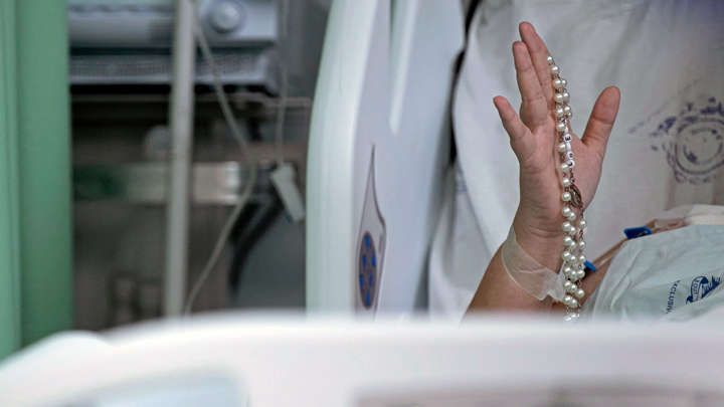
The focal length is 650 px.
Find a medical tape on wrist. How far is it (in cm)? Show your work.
Location: (530, 271)
Edge pixels: (503, 245), (560, 299)
Size in the image = sqrt((560 - 503)^2 + (299 - 245)^2) = 79 px
Physical size: about 6.3 cm
Distance = focal length * physical size / size in the image = 650 * 6.3 / 79 = 51.8 cm
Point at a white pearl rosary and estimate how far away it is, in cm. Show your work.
Location: (568, 200)
Edge pixels: (552, 57), (576, 319)
Size in the image = sqrt((576 - 552)^2 + (319 - 57)^2) = 263 px
Physical size: about 20.2 cm
Distance = focal length * physical size / size in the image = 650 * 20.2 / 263 = 49.9 cm
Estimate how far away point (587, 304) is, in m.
0.51
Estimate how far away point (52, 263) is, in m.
0.59
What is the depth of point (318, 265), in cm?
41.8
